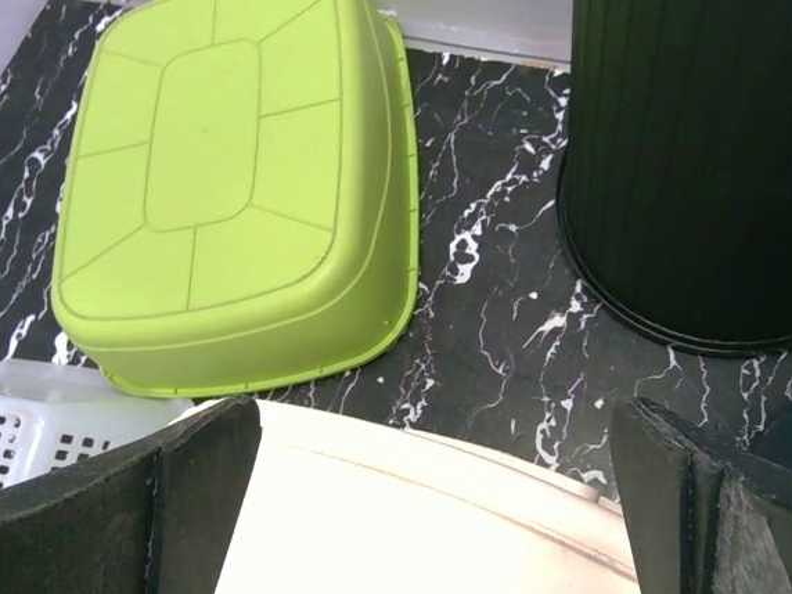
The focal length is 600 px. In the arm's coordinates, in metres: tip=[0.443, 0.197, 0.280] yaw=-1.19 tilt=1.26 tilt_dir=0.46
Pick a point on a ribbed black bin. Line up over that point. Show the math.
Ribbed black bin: at (781, 123)
Spot straight below the gripper: (484, 455)
Offset right in the image ≈ 0.113 m
Offset up in the image ≈ 0.109 m
Image right, in the arm's axes = (cos(yaw), sin(yaw)) = (cos(-1.19), sin(-1.19)) = (0.372, -0.928)
Image up, in the arm's axes = (-sin(yaw), cos(yaw)) = (0.928, 0.372)
Move = offset right × image right + offset up × image up = 0.113 × (0.372, -0.928) + 0.109 × (0.928, 0.372) = (0.143, -0.064) m
Target = tip + move = (0.443, 0.197) + (0.143, -0.064) = (0.586, 0.133) m
Distance to move = √(0.143² + (-0.064)²) = 0.157 m
Lined up before moving (within 0.02 m)? 0.157 ≥ 0.02, so no
